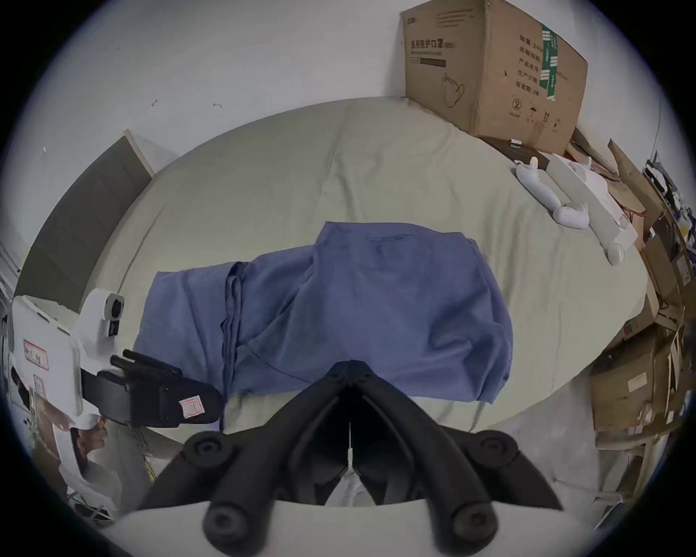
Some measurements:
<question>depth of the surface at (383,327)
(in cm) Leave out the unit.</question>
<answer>15.7</answer>
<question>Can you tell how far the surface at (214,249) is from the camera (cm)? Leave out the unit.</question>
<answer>27.4</answer>
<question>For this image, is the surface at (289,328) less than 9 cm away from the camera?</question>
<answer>no</answer>
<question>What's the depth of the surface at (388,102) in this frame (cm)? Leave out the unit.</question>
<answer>63.6</answer>
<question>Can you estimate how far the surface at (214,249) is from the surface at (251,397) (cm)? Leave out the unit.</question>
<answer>22.4</answer>
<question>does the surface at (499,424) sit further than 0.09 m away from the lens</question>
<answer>yes</answer>
